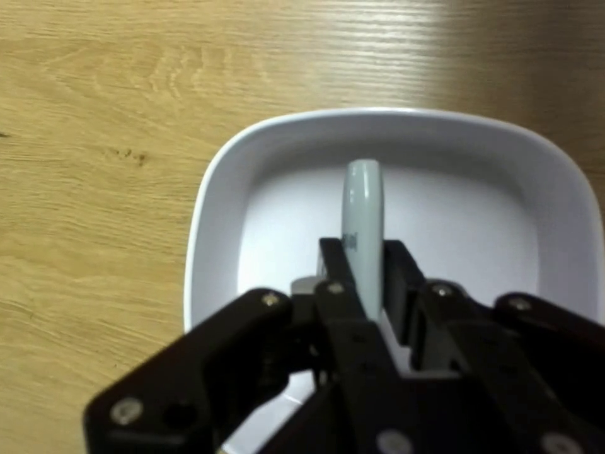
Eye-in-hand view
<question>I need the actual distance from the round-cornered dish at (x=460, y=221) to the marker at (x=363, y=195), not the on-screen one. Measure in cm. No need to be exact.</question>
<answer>It's about 10 cm.</answer>
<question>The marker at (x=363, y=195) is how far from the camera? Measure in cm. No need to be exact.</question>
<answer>It's about 17 cm away.</answer>
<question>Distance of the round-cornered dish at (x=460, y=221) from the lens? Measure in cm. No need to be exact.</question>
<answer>Roughly 25 cm.</answer>
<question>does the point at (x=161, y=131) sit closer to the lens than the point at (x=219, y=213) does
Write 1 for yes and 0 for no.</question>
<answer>0</answer>
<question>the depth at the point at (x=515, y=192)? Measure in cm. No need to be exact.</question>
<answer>Approximately 25 cm.</answer>
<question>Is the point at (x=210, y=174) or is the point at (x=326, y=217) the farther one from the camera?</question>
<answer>The point at (x=326, y=217), it's more distant.</answer>
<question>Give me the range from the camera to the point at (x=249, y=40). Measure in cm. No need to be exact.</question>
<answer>The point at (x=249, y=40) sits about 27 cm away.</answer>
